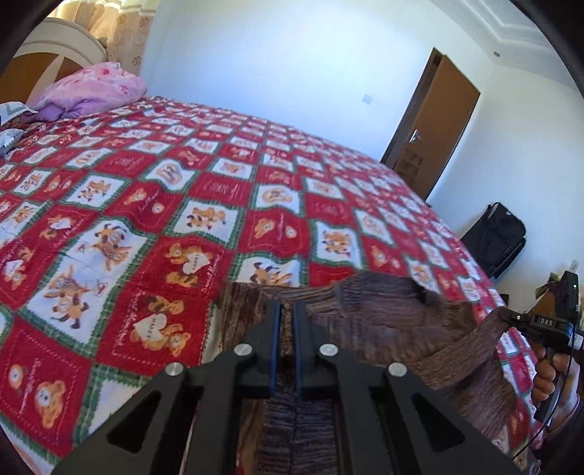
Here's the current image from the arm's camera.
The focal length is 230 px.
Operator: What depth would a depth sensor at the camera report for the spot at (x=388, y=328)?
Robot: 8.2 in.
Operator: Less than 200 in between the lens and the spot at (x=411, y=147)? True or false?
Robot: True.
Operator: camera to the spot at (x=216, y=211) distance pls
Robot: 11.6 in.
